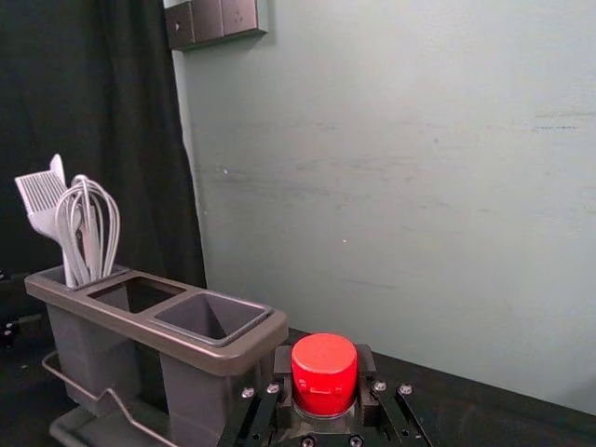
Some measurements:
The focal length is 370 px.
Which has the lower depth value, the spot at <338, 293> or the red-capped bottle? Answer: The closer one is the red-capped bottle.
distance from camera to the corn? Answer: I can't find the corn in this picture.
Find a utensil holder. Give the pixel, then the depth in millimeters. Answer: <243, 358>, 195mm
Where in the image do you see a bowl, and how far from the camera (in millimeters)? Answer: I can't tell, because I don't see any bowl.
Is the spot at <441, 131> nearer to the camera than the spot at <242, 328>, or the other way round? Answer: The spot at <242, 328> sits closer.
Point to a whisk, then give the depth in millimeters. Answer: <94, 228>, 319mm
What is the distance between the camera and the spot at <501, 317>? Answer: It's roughly 646mm from the lens.
